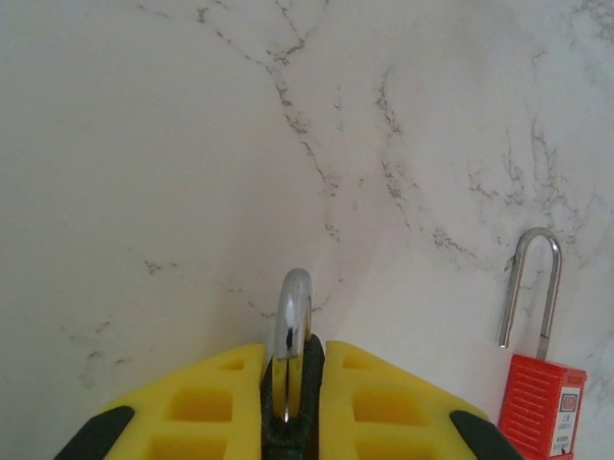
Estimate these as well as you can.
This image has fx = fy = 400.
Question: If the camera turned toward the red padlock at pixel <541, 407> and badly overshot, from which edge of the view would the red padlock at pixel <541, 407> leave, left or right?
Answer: left

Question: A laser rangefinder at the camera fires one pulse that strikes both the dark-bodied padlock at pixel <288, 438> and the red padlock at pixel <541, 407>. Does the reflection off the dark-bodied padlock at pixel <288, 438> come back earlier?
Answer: yes

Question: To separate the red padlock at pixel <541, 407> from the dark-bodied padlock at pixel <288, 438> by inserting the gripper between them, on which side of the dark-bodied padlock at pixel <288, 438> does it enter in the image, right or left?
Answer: right

